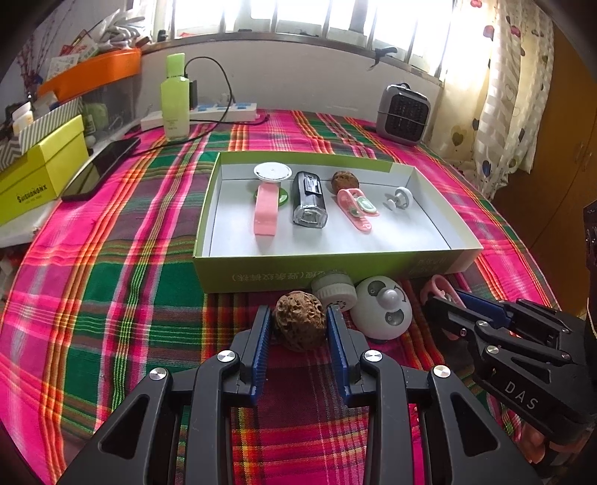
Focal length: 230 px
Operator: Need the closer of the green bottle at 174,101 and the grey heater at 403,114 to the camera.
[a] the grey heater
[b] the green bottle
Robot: [b]
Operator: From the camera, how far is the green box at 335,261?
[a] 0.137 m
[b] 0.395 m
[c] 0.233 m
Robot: [a]
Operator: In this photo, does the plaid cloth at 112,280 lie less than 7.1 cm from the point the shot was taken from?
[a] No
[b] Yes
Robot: [a]
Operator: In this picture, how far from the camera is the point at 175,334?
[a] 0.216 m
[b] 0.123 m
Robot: [b]
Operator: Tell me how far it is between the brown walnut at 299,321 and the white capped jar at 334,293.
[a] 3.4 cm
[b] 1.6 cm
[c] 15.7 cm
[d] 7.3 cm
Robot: [a]
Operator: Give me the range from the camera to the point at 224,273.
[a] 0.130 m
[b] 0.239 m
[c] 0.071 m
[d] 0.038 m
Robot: [a]
